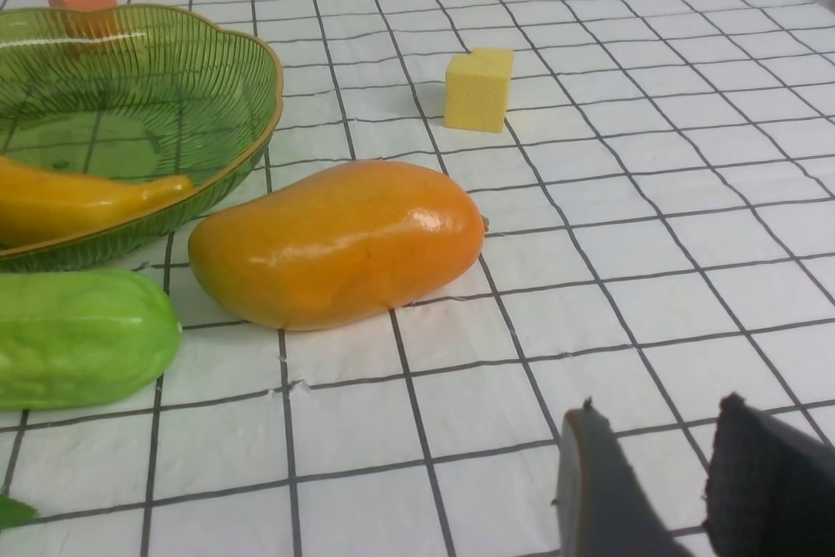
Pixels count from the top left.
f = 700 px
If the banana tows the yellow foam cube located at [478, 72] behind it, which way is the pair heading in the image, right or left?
Left.
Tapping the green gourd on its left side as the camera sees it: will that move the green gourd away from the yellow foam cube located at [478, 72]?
No.
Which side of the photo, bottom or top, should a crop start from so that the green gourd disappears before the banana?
Bottom.
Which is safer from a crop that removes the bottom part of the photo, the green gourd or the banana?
The banana.
